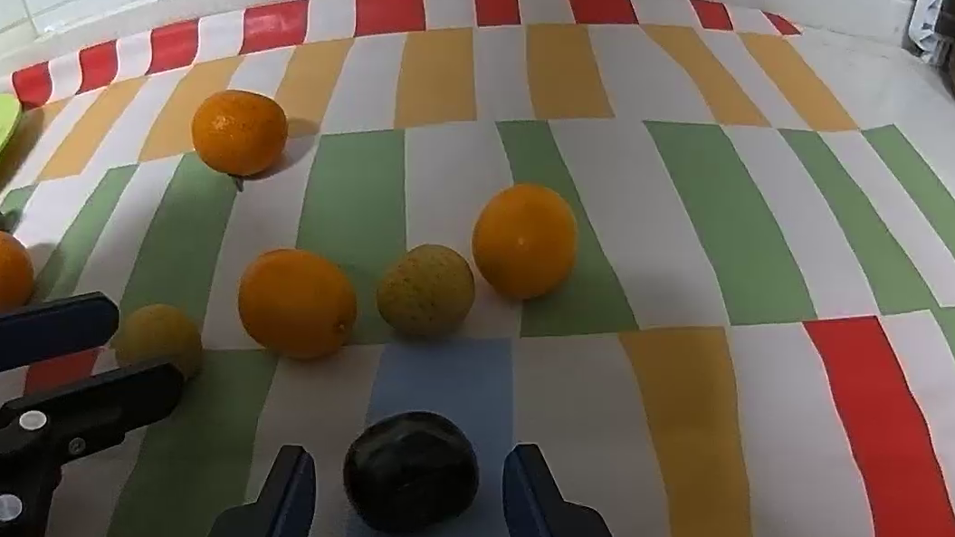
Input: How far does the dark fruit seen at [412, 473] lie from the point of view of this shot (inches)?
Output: about 4.7 inches
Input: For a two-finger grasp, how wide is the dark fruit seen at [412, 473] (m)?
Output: about 0.030 metres
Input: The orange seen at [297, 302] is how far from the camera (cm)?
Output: about 15.2 centimetres
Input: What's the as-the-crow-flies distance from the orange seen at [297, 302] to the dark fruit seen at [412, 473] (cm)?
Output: about 6.0 centimetres
